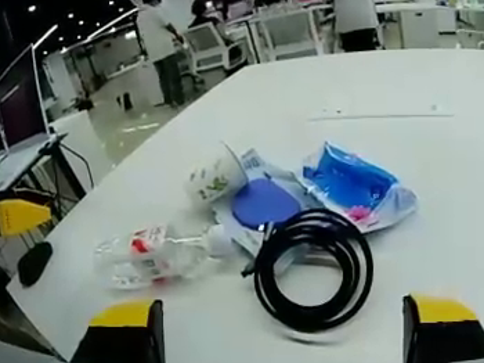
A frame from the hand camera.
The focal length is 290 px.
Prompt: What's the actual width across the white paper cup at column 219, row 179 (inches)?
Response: 1.9 in

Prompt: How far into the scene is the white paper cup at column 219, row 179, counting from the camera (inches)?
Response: 15.0 in

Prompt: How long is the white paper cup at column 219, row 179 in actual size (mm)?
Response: 77 mm

